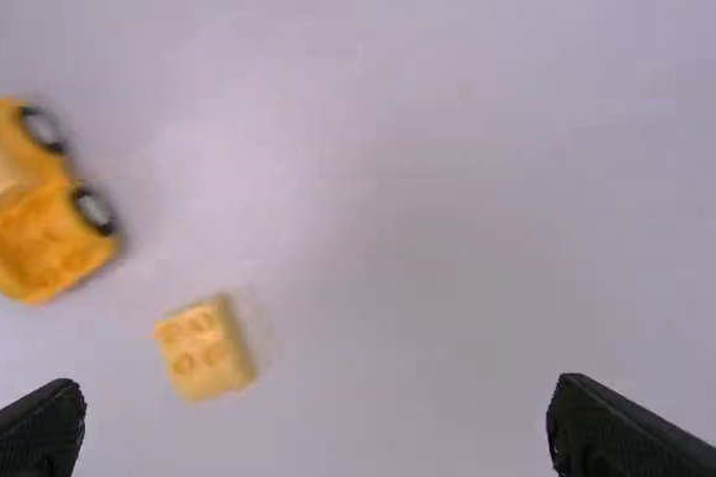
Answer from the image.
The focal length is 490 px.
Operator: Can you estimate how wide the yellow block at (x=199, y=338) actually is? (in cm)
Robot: 3.8 cm
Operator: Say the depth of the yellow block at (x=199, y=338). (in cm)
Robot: 23.3 cm
